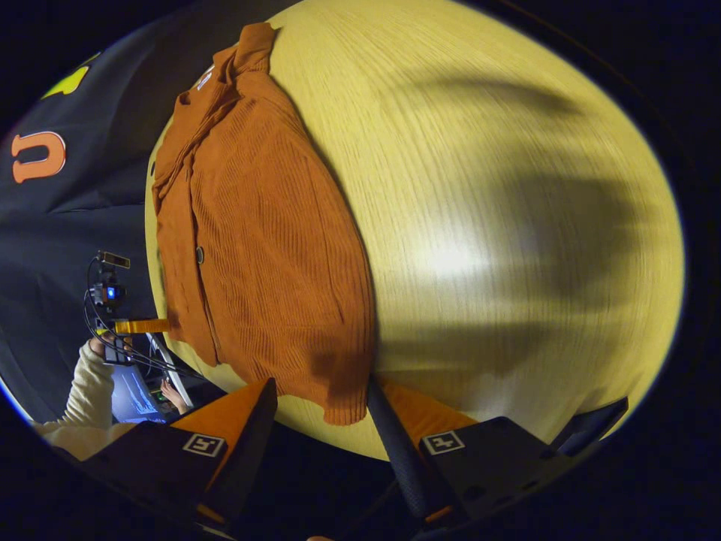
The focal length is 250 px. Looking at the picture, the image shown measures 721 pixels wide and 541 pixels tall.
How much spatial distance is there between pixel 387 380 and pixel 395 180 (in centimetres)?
12.6

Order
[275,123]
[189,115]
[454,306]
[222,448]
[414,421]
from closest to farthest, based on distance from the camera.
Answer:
[222,448] → [414,421] → [454,306] → [275,123] → [189,115]

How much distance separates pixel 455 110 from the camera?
3.49 inches

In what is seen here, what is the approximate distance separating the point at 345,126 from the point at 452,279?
0.380 feet

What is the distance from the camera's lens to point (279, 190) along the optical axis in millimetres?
149

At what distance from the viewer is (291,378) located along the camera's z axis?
16.4 cm

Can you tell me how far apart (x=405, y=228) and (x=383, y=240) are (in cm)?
1.4

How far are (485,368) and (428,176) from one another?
0.357 feet

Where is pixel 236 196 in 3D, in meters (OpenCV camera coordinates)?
(-0.103, -0.073, 0.179)

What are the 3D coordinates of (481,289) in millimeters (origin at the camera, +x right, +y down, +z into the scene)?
(55, 9, 100)

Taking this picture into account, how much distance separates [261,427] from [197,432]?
0.035 meters

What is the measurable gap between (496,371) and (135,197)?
1184 mm

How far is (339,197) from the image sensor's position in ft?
0.418

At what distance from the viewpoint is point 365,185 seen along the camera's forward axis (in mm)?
124

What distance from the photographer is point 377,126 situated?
0.113m

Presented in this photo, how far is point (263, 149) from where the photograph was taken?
15.5 centimetres

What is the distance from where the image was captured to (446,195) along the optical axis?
0.103 meters

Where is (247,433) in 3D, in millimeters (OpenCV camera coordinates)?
(-42, 74, 68)

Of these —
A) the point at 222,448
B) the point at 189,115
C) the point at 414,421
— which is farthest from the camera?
the point at 189,115

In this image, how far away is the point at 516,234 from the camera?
0.088m

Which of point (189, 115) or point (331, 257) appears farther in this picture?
point (189, 115)

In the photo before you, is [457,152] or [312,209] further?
[312,209]
